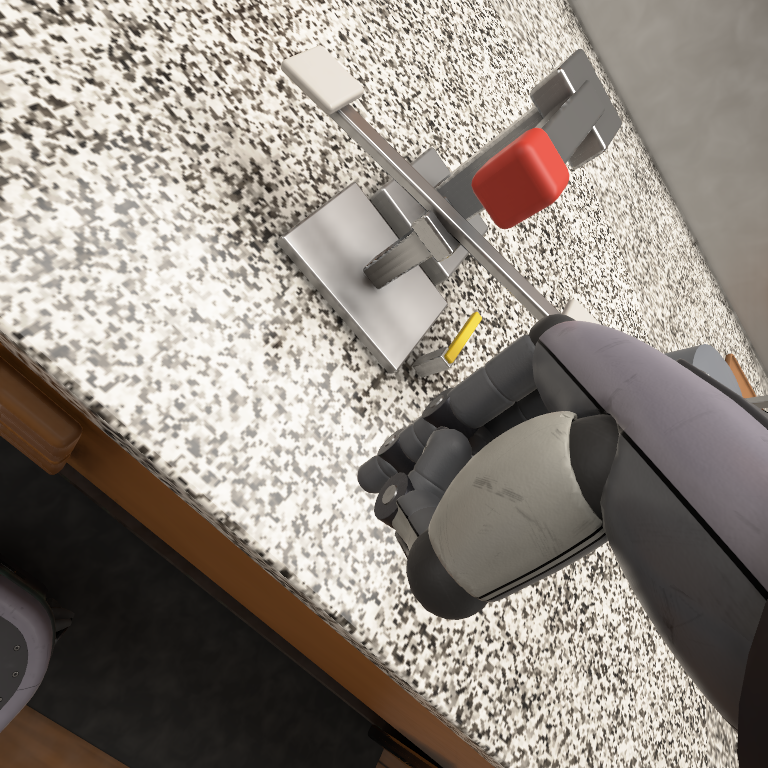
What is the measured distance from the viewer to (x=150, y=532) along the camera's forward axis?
95.1 centimetres

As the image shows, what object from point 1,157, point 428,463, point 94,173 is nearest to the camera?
point 428,463

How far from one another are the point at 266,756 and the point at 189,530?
86.2 cm

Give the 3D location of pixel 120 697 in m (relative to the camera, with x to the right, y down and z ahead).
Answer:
(-0.554, 0.659, 0.947)

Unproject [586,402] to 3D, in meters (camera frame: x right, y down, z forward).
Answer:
(0.037, 0.003, 0.083)

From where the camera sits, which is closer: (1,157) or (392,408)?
(1,157)

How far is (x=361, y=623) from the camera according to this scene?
0.346 meters

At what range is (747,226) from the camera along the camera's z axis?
938 mm

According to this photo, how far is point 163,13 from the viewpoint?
35.2 cm

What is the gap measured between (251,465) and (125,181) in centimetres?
21.4

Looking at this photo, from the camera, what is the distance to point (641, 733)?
528mm

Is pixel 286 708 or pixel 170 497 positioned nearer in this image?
pixel 170 497

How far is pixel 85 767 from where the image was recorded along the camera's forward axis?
0.906m

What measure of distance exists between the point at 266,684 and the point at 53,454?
0.991 m

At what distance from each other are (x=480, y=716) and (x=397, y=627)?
4.89 inches

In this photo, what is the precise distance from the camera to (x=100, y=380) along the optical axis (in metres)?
0.276

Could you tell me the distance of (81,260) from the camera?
28.4cm

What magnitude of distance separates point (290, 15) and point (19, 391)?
413mm

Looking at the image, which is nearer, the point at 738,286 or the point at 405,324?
the point at 405,324

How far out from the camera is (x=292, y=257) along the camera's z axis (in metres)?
0.370

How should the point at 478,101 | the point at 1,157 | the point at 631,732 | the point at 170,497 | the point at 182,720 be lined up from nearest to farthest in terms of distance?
the point at 1,157 → the point at 170,497 → the point at 631,732 → the point at 478,101 → the point at 182,720

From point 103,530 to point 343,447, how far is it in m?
0.892

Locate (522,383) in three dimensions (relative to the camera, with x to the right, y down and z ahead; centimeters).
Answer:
(3.7, 0.0, 12.1)
